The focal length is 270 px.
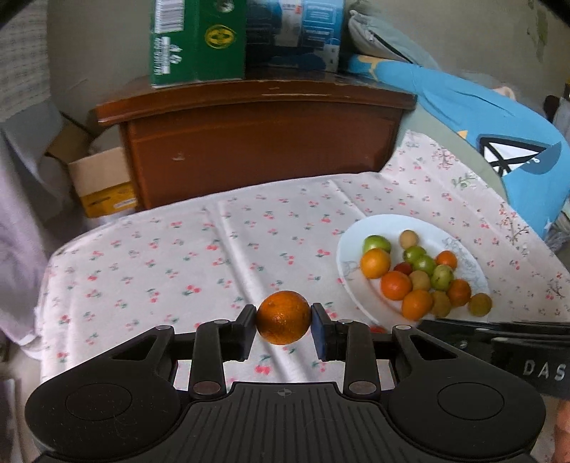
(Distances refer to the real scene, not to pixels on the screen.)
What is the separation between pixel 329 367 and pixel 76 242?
13.84 inches

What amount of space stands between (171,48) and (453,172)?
0.43 m

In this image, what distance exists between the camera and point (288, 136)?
1.193ft

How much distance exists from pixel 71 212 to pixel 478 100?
2.396ft

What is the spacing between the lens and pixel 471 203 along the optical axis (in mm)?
331

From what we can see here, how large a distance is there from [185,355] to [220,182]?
0.32m

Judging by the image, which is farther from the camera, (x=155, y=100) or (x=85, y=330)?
(x=155, y=100)

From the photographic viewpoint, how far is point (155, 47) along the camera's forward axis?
0.21 metres

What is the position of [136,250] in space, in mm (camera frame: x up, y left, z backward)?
(-5, 182, -287)

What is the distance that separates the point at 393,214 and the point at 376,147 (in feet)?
0.53

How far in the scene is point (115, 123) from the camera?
0.807 ft

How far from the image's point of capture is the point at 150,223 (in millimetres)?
321

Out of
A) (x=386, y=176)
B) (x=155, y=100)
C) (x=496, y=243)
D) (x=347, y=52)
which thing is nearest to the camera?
(x=155, y=100)

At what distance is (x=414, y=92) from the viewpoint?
1.249 feet

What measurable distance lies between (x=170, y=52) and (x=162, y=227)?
221 millimetres

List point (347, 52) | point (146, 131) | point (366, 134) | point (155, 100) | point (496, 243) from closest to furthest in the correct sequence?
point (155, 100) → point (146, 131) → point (496, 243) → point (366, 134) → point (347, 52)

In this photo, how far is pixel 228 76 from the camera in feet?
0.87

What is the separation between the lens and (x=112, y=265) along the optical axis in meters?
0.27

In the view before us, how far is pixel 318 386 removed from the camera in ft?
0.20

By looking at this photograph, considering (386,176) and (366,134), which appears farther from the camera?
(386,176)

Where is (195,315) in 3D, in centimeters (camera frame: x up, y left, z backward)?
(-6.5, 8.5, -23.6)

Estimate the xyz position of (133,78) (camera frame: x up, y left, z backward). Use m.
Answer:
(0.437, 0.399, -0.507)
